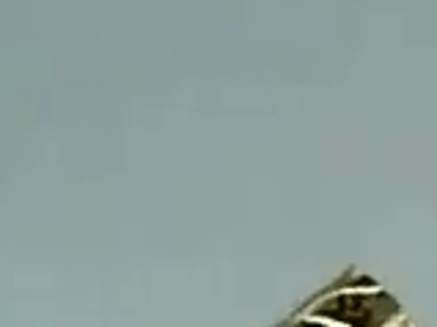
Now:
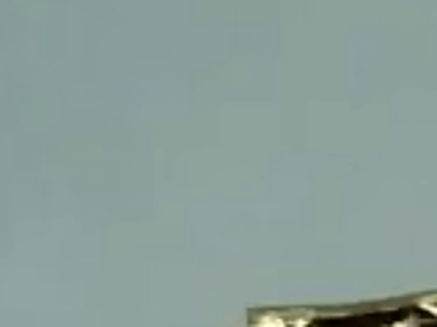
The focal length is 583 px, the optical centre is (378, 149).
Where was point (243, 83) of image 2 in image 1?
[244, 116]
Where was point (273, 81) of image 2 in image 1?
[281, 108]
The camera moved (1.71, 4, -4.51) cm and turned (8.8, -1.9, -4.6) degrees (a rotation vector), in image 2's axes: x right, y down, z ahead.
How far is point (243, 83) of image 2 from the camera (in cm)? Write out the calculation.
Match in image 1: (244, 116)
Lens distortion: small
Corrected for the turn = (244, 116) rotated by (-8.8, 1.9, 4.6) degrees = (263, 196)
Parallax in y = 196 - 83 = 113 px
Pixels from centre = 196 - 149 = 47 px
Depth = (focal length * move down - pixels from centre * move ahead) / parallax = (583 * 4 - 47 * (-4.51)) / 113 = (2332 - (-211.97)) / 113 = 2543.97 / 113 = 22.5 cm
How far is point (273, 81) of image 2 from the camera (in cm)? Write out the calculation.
Match in image 1: (281, 108)
Lens distortion: small
Corrected for the turn = (281, 108) rotated by (-8.8, 1.9, 4.6) degrees = (301, 191)
Parallax in y = 191 - 81 = 110 px
Pixels from centre = 191 - 149 = 42 px
Depth = (focal length * move down - pixels from centre * move ahead) / parallax = (583 * 4 - 42 * (-4.51)) / 110 = (2332 - (-189.42)) / 110 = 2521.42 / 110 = 22.9 cm
